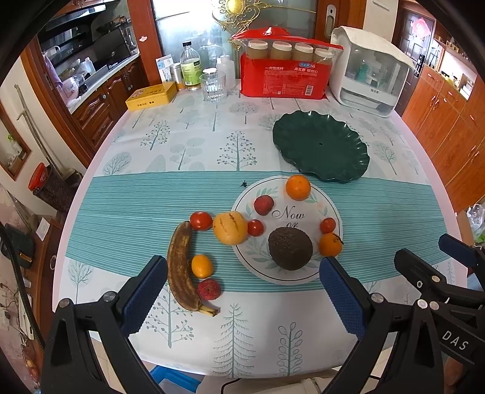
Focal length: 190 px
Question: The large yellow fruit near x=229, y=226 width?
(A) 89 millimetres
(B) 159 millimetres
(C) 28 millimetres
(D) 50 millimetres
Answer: (D) 50 millimetres

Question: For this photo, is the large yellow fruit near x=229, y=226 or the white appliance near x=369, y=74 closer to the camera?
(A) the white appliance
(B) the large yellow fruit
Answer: (B) the large yellow fruit

